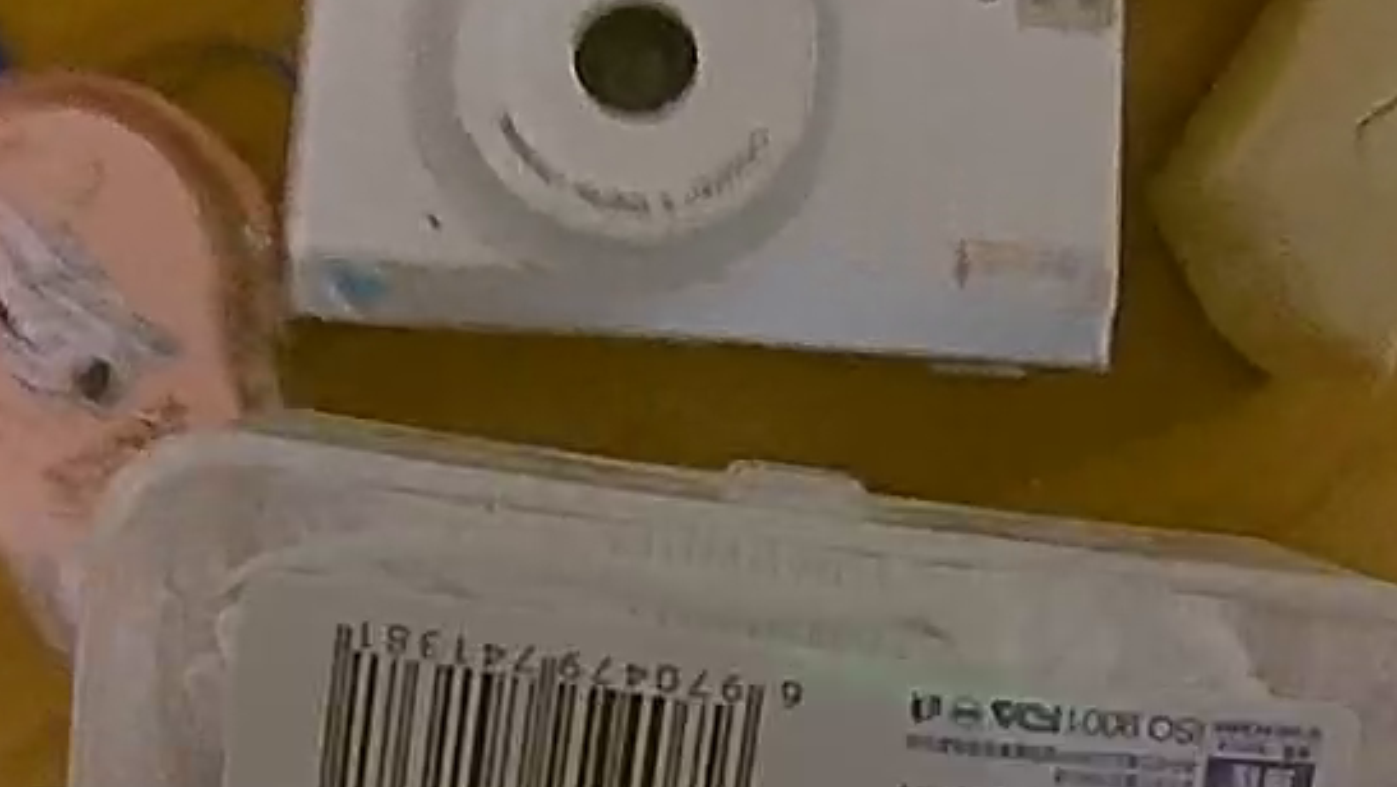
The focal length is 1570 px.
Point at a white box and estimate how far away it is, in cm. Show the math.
Location: (716, 85)
Opposite edges: (305, 53), (1120, 107)
Size in the image = √((1120 − 305)² + (107 − 53)²) = 817 px
True size ≈ 8.4 cm
Distance = focal length × true size ÷ size in the image = 1570 × 8.4 ÷ 817 = 16.1 cm
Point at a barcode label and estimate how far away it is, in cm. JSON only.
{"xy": [532, 778], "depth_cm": 8.7}
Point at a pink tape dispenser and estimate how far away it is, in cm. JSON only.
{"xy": [77, 259], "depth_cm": 14.5}
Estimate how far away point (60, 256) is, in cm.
14.4
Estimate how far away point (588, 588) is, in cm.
8.8
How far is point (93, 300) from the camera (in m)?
0.144
